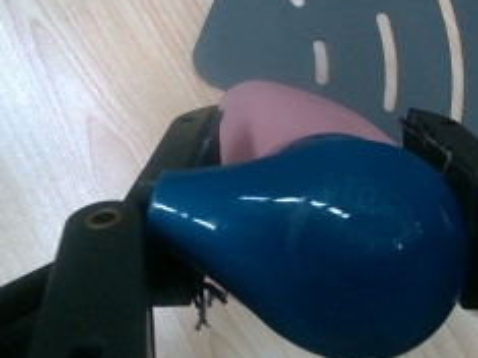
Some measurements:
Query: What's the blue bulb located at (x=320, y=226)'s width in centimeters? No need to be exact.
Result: 4 cm.
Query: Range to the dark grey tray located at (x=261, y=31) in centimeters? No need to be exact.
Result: 24 cm.
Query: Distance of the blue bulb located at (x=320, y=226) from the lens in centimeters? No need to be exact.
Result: 7 cm.
